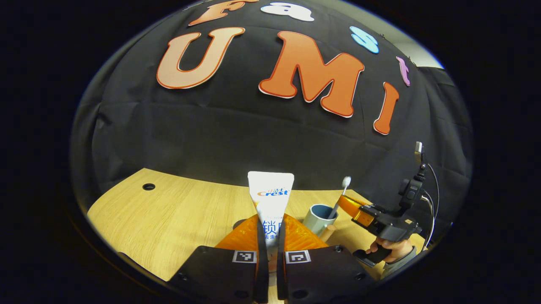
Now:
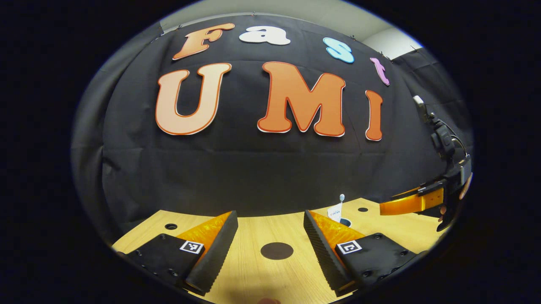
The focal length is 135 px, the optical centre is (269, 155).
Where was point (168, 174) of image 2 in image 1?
[158, 130]
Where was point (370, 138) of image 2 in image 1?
[377, 129]
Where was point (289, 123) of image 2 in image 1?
[294, 90]
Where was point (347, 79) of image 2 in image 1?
[367, 65]
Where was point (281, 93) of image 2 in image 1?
[292, 59]
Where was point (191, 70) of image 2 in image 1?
[203, 32]
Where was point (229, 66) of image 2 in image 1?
[242, 29]
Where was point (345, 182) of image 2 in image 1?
[341, 167]
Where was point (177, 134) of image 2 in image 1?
[174, 88]
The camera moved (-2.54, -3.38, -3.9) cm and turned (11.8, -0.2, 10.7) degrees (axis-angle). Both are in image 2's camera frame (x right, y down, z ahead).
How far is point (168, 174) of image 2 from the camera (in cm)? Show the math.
In image 1: (158, 130)
Lens distortion: too large to triangulate
Estimated depth: about 42.4 cm
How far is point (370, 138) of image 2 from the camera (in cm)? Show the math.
In image 1: (377, 129)
Lens distortion: too large to triangulate
Estimated depth: about 55.5 cm
